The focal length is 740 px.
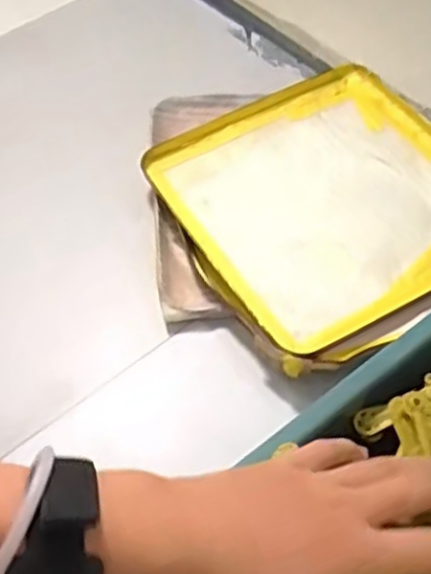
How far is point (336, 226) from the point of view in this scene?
1.960 feet

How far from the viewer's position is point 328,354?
0.521 metres

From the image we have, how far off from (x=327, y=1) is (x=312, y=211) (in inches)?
13.11

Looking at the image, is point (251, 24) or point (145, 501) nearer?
point (145, 501)

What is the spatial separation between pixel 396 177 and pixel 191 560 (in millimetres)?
430

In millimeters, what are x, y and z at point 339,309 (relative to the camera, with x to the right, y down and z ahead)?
(93, 17, 552)

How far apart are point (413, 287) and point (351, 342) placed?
70 mm

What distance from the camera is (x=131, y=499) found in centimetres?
29.4

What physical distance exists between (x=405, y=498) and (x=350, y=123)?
41.2 cm

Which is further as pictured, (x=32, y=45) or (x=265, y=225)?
(x=32, y=45)

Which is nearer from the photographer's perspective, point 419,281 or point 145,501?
point 145,501

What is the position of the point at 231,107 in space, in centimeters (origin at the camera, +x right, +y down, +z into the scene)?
(1.5, -16.4, 68.1)

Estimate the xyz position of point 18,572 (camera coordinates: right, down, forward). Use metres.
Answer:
(-0.074, 0.108, 0.276)

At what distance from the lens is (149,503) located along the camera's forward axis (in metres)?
0.295

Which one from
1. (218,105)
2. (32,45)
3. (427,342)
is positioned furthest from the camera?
(32,45)

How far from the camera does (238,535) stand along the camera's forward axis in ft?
0.955

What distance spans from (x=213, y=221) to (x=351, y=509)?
32.1 centimetres

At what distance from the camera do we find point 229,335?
56.1cm

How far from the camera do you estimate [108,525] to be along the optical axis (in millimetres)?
278

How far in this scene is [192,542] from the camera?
11.27 inches

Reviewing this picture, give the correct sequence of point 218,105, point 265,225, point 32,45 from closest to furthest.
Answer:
point 265,225
point 218,105
point 32,45

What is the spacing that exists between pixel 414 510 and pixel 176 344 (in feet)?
0.869

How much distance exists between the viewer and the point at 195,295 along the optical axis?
0.573 metres
